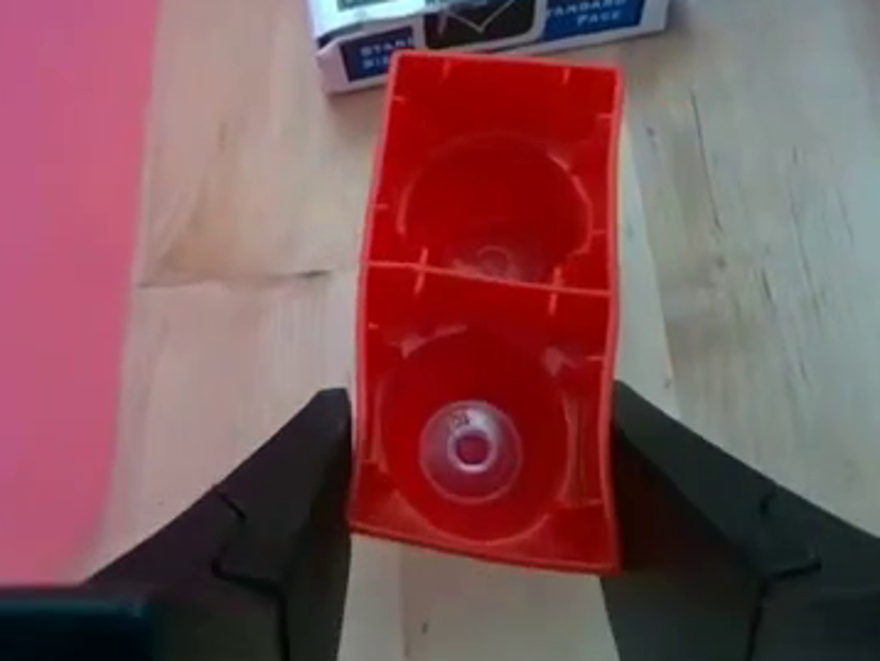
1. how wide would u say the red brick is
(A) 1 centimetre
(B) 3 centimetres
B
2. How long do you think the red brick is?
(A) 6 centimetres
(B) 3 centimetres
A
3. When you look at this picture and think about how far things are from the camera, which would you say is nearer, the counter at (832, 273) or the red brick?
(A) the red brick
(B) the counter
A
